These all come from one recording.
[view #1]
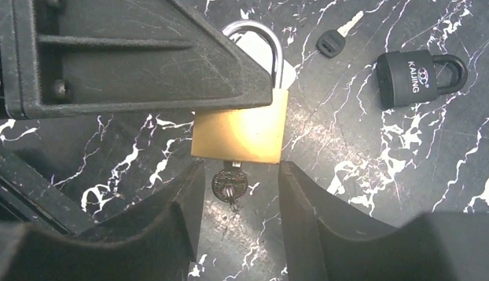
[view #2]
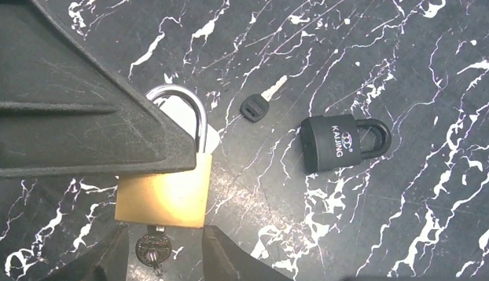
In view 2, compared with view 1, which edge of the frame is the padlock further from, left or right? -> Right.
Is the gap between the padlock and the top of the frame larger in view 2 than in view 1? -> Yes.
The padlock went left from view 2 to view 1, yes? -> No.
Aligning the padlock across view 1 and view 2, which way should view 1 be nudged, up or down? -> Down.
